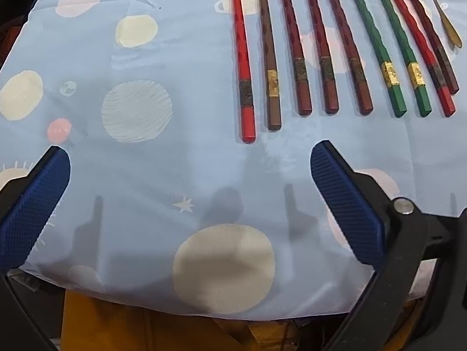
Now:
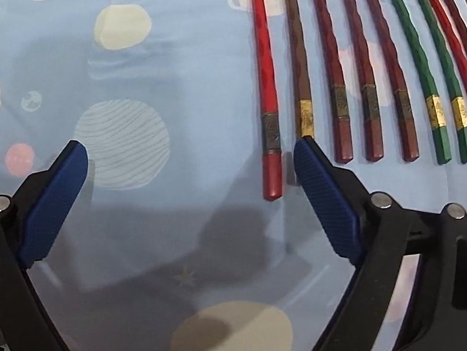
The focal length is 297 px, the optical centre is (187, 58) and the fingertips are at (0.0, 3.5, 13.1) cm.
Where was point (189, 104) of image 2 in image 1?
[186, 80]
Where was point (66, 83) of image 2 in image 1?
[94, 73]
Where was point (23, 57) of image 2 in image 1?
[59, 58]
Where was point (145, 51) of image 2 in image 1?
[153, 47]
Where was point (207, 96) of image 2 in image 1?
[199, 73]
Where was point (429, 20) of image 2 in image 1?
[386, 5]
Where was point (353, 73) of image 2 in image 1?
[313, 50]
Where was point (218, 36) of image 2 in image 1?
[207, 33]
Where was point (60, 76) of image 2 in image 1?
[89, 69]
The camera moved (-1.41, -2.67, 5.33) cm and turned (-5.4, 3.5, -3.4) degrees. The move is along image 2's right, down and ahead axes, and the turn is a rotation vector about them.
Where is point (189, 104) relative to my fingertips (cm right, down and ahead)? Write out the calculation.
In image 1: (186, 80)
Lens distortion: small
Without the rotation = (186, 80) rotated by (5.4, -3.5, 3.4) degrees = (167, 51)
Shift in y = 51 - 104 = -53 px
Pixels from centre = 51 - 58 = -7 px
Depth = (focal length * move down - pixels from centre * move ahead) / shift = (297 * (-2.67) - (-7) * 5.33) / (-53) = (-792.99 - (-37.31)) / (-53) = -755.68 / (-53) = 14.3 cm
Right of the camera = (x - centre x) * depth / focal length = (189 - 187) * 14.3 / 297 = 0.1 cm
Down from the camera = (y - centre y) * depth / focal length = (104 - 58) * 14.3 / 297 = 2.2 cm
Offset = (right, down, depth) - fingertips = (0.1, 2.2, 14.3) - (0.0, 3.5, 13.1) = (0.1, -1.3, 1.2) cm
Between the fingers? no
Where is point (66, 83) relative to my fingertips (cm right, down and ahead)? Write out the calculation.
In image 1: (94, 73)
Lens distortion: small
Without the rotation = (94, 73) rotated by (5.4, -3.5, 3.4) degrees = (74, 39)
Shift in y = 39 - 83 = -44 px
Pixels from centre = 39 - 58 = -19 px
Depth = (focal length * move down - pixels from centre * move ahead) / shift = (297 * (-2.67) - (-19) * 5.33) / (-44) = (-792.99 - (-101.27)) / (-44) = -691.72 / (-44) = 15.7 cm
Right of the camera: about -6.9 cm
Down from the camera: about 1.4 cm
Offset = (right, down, depth) - fingertips = (-6.9, 1.4, 15.7) - (0.0, 3.5, 13.1) = (-6.9, -2.1, 2.6) cm
Between the fingers? no
